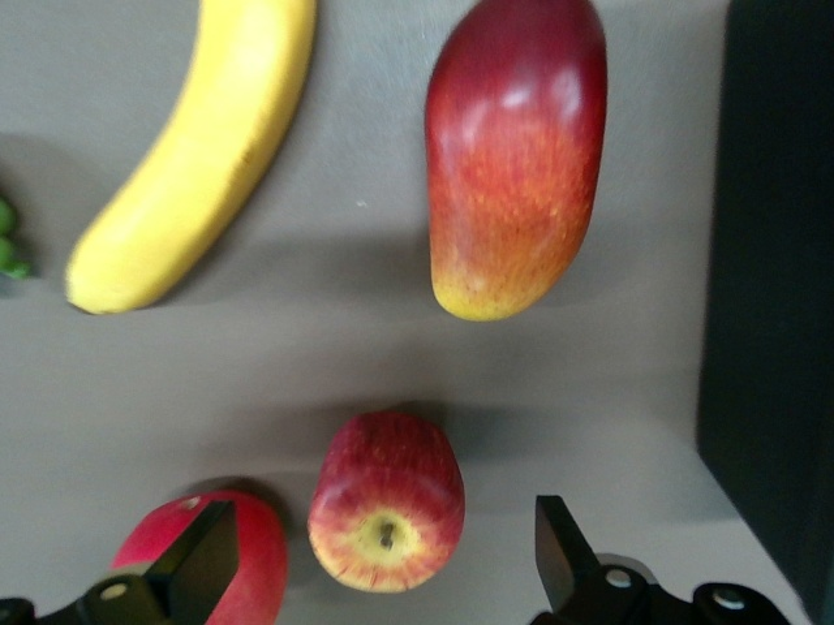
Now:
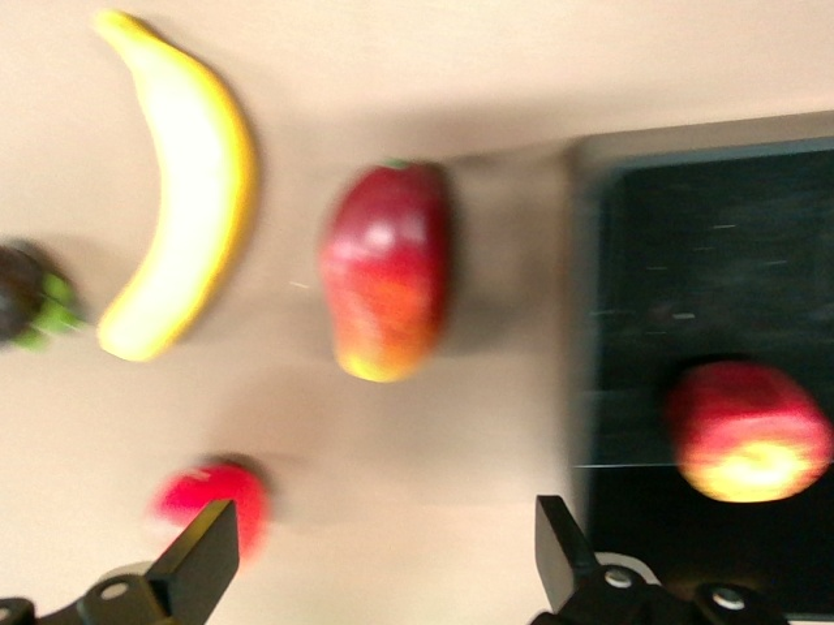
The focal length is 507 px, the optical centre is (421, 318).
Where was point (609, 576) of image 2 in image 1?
on the gripper
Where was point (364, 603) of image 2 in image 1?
out of view
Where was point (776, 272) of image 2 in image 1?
out of view
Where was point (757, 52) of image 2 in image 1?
out of view
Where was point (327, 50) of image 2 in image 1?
out of view
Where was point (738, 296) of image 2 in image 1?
out of view
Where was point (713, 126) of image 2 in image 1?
out of view
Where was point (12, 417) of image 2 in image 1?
out of view
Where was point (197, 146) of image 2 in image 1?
out of view
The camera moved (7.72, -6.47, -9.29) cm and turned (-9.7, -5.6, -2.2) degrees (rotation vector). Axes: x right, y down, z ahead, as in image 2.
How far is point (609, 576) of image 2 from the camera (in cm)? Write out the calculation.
Match in image 1: it moves with the camera, so can't triangulate
Depth ≈ 10.6 cm
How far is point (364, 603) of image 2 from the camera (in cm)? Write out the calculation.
Match in image 1: out of view, so can't triangulate
Depth ≈ 44.4 cm
